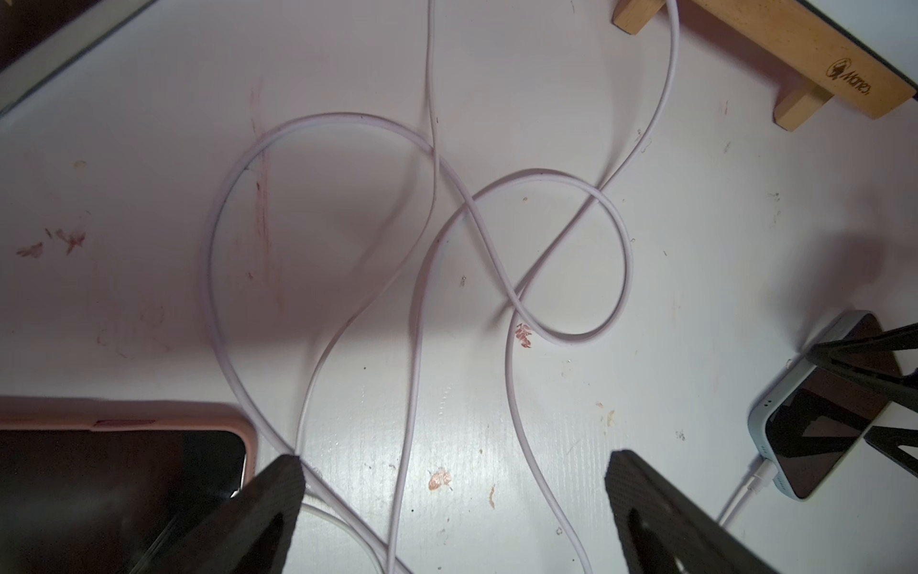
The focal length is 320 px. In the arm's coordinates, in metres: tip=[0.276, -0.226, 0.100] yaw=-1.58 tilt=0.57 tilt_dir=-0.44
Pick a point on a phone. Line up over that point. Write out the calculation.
Phone: pixel (817, 411)
Where the gripper would land: (416, 387)
Gap right in the picture: about 0.304 m
Gap up in the picture: about -0.035 m
Picture right, in the arm's axes = (cos(yaw), sin(yaw)) = (cos(-1.58), sin(-1.58)) = (-0.009, -1.000)
Picture up, in the arm's axes = (-sin(yaw), cos(yaw)) = (1.000, -0.009)
Move = gap right * picture right + gap up * picture up = 0.304 * (-0.009, -1.000) + (-0.035) * (1.000, -0.009) = (-0.038, -0.304) m
New position = tip + move = (0.276, -0.226) + (-0.038, -0.304) = (0.238, -0.530) m
Distance to move = sqrt((-0.038)^2 + (-0.304)^2) = 0.306 m
Already lined up (within 0.02 m)? 0.306 >= 0.02, so no
